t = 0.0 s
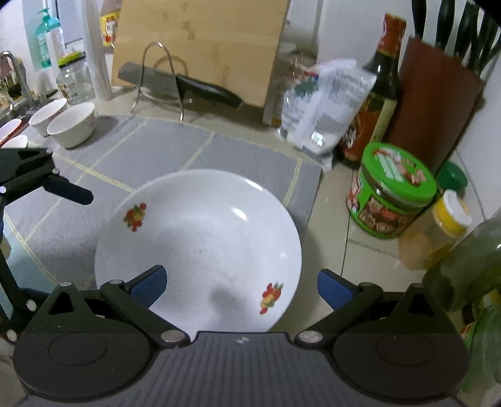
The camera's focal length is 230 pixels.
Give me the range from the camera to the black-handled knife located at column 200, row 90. About 13.1 inches from the camera.
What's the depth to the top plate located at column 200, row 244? Roughly 9.5 inches from the viewpoint.
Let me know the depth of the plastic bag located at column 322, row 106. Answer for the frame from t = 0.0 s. Roughly 11.2 inches.
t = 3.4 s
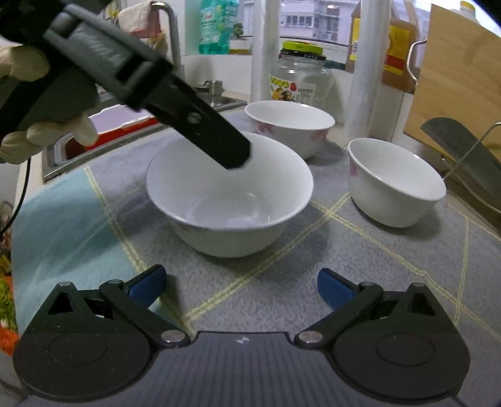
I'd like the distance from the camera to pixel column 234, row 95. It's 21.7 inches away.
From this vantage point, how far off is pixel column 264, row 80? Pixel column 264, row 80 sits about 16.2 inches away.
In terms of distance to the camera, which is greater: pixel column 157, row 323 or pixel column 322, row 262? It's pixel column 322, row 262.
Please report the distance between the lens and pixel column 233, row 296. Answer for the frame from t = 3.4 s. 5.7 inches.
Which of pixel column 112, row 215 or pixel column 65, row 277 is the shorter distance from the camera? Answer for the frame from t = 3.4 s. Pixel column 65, row 277 is closer.
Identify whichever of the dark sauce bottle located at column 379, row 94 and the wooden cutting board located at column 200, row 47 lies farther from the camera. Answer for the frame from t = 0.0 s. The wooden cutting board, by depth.
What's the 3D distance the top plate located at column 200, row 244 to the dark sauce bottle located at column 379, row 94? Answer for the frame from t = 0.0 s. Roughly 11.2 inches in a straight line.
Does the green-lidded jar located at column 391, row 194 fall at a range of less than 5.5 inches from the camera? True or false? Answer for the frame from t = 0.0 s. False
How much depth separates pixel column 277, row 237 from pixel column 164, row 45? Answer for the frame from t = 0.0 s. About 4.4 inches further away.
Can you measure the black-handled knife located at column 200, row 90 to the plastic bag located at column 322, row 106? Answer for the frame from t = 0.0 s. Straight line: 7.5 inches.
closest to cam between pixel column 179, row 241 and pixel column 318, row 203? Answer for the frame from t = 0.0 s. Pretty sure it's pixel column 179, row 241.
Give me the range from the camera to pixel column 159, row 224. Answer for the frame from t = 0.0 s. Looks like 9.3 inches.
